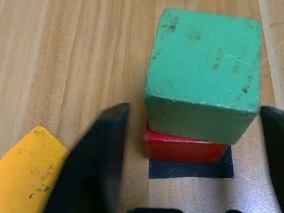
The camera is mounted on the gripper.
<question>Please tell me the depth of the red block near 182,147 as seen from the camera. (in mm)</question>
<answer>That's 139 millimetres.</answer>
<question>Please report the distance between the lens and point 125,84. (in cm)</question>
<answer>Its depth is about 19.2 centimetres.</answer>
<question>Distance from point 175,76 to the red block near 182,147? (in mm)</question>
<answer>Around 56 millimetres.</answer>
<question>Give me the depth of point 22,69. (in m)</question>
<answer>Roughly 0.204 metres from the viewpoint.</answer>
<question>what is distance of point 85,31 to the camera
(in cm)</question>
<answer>The camera is 21.5 centimetres from point 85,31.</answer>
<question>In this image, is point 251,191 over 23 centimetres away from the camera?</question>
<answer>No</answer>
